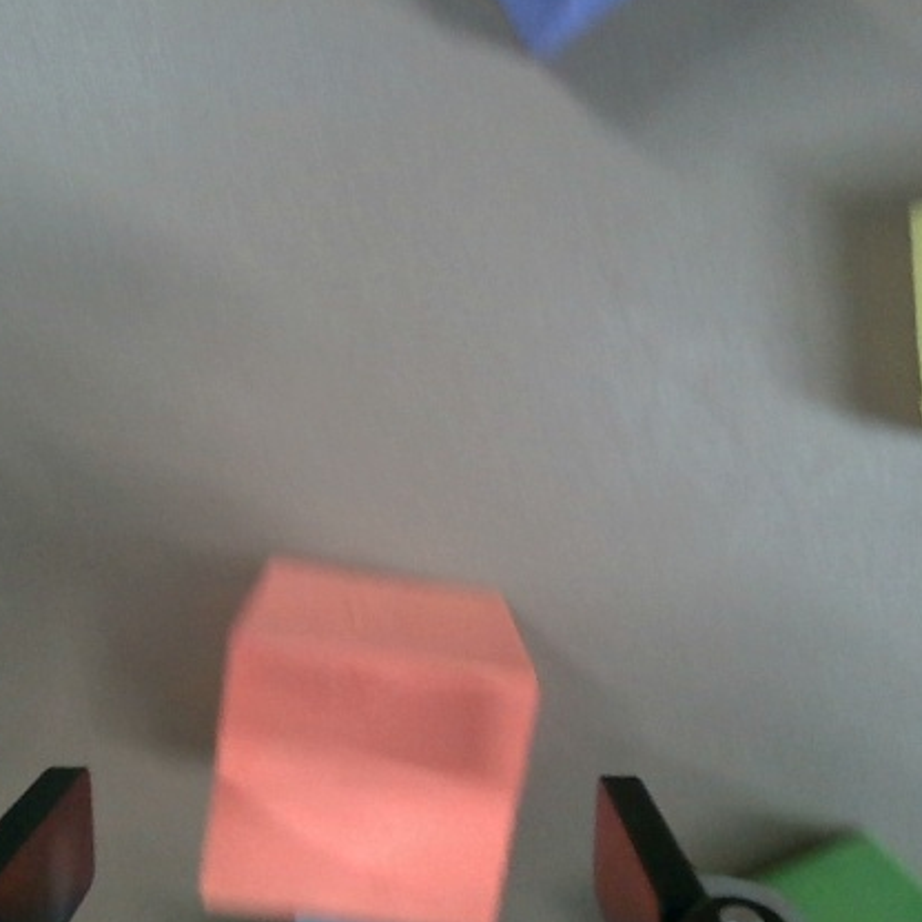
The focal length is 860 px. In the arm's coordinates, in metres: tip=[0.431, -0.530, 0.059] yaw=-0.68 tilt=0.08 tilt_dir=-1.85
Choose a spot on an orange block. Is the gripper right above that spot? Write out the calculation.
Orange block: at (364, 779)
Spot straight below the gripper: (346, 798)
Gap right in the image ~ 0.003 m
Gap up in the image ~ 0.004 m
Image right, in the arm's axes = (cos(yaw), sin(yaw)) = (cos(-0.68), sin(-0.68)) = (0.778, -0.629)
Image up, in the arm's axes = (-sin(yaw), cos(yaw)) = (0.629, 0.778)
Move = gap right * image right + gap up * image up = 0.003 * (0.778, -0.629) + 0.004 * (0.629, 0.778) = (0.005, 0.001) m
New position = tip + move = (0.431, -0.530) + (0.005, 0.001) = (0.436, -0.529) m
Distance to move = sqrt(0.005**2 + 0.001**2) = 0.005 m
Lined up (within 0.02 m)? 0.005 < 0.02, so yes
